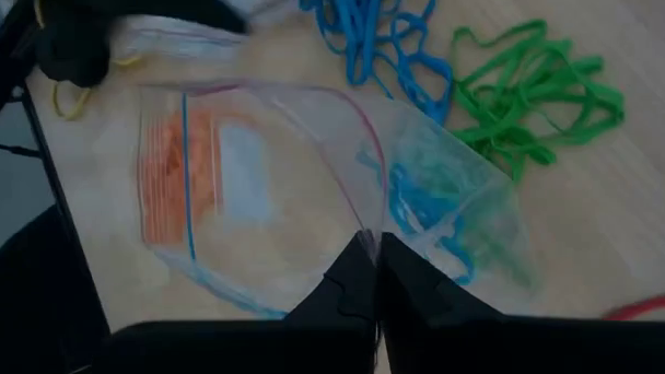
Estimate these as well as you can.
Prompt: From where this photo was taken, how far away is the spot at (450, 141) (cm)? A rough figure will do.
Response: 25 cm.

Prompt: Report the depth value at the spot at (77, 306). [cm] A rough figure will do.
Response: 43 cm.

Prompt: what depth is the spot at (329, 220) at
[cm] A rough figure will do.
Response: 29 cm.

Prompt: What is the true 3D distance from the spot at (450, 141) to the spot at (77, 306) (cm)? A rough figure will do.
Response: 47 cm.

Prompt: Given 9.3 cm, is the spot at (573, 195) nearer the camera than that?
Response: No.

Prompt: In this picture, how far from the camera is the spot at (535, 36) (cm)? A rough figure will do.
Response: 23 cm.

